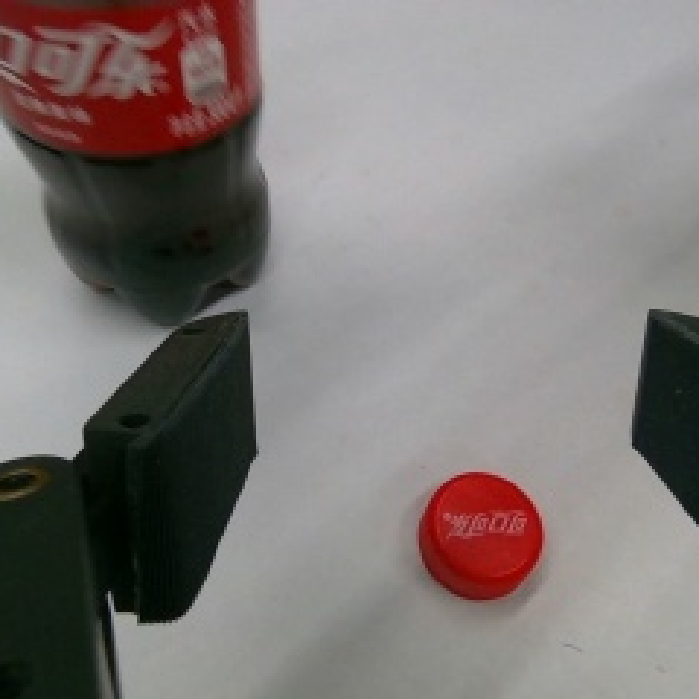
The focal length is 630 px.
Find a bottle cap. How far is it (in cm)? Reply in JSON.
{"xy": [482, 534], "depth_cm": 15.9}
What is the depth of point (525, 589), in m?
0.16
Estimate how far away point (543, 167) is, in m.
0.26
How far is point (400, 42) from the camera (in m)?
0.30
